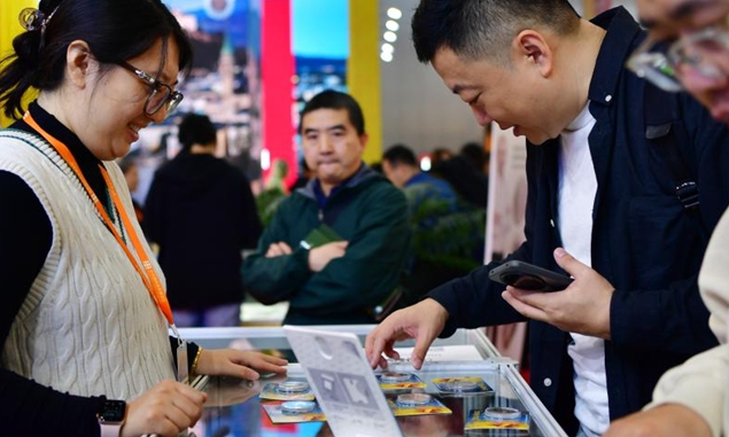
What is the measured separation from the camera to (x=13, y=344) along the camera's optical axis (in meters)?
1.83

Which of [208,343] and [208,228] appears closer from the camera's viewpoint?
[208,343]

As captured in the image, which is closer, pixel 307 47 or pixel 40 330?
pixel 40 330

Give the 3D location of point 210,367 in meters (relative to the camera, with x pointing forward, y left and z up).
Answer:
(2.21, 0.36, -0.35)

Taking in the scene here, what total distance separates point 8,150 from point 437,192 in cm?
404

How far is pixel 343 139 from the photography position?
3.99 metres

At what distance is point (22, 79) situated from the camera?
2.14 m

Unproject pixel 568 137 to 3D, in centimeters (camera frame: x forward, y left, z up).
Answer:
(212, -46, 18)

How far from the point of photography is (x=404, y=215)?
3911 mm

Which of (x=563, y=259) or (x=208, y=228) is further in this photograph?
(x=208, y=228)

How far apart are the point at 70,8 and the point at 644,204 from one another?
1292mm

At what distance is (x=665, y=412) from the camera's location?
1167 mm

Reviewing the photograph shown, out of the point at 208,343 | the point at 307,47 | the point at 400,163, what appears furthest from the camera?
the point at 307,47

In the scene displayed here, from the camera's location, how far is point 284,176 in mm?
8817

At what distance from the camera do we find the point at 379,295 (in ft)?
12.5

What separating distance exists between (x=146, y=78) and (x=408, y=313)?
2.56 feet

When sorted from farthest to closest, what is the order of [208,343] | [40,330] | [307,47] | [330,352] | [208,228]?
1. [307,47]
2. [208,228]
3. [208,343]
4. [40,330]
5. [330,352]

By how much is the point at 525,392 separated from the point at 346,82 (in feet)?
37.0

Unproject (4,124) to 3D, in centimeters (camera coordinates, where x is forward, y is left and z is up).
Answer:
(721, 273, 71)

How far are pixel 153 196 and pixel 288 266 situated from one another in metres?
1.92

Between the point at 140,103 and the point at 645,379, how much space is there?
121 centimetres

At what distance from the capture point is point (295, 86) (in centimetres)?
1245

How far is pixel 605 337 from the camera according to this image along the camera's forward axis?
1757 mm
